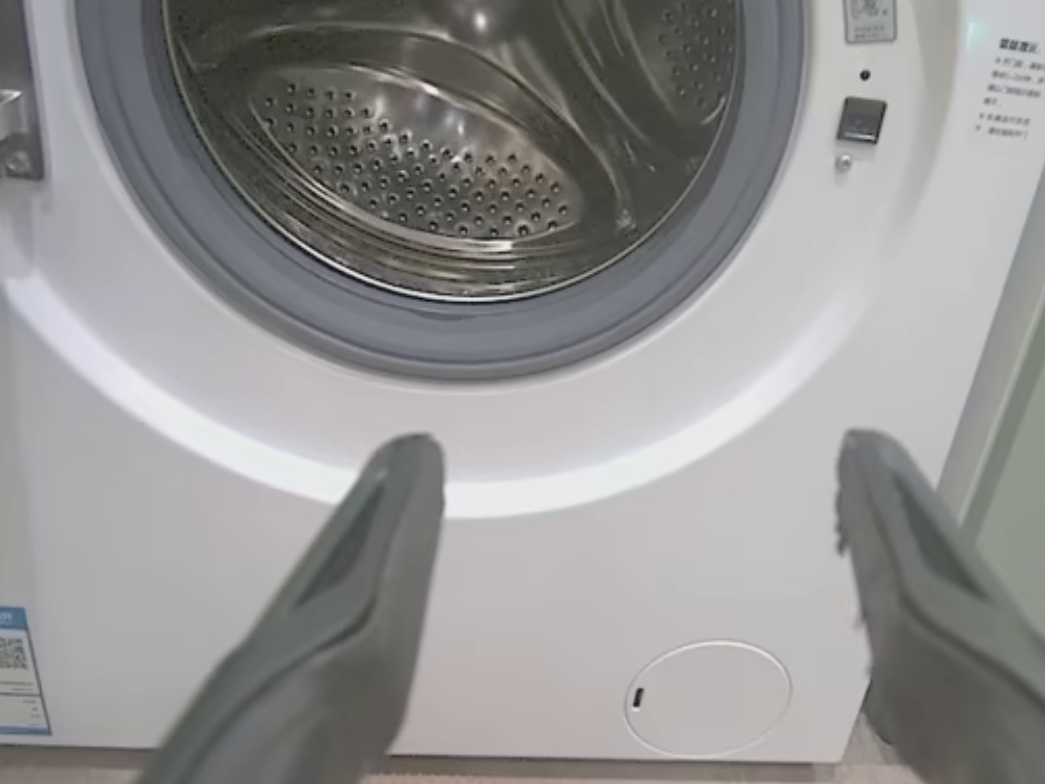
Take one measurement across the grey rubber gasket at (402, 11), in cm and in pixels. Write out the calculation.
Real span ≈ 32.7 cm
Edge pixels: (77, 11), (802, 11)
Span in the image = 802 - 77 = 725 px
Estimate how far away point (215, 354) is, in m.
0.539
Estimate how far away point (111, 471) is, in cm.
54.6
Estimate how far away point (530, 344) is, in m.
0.562
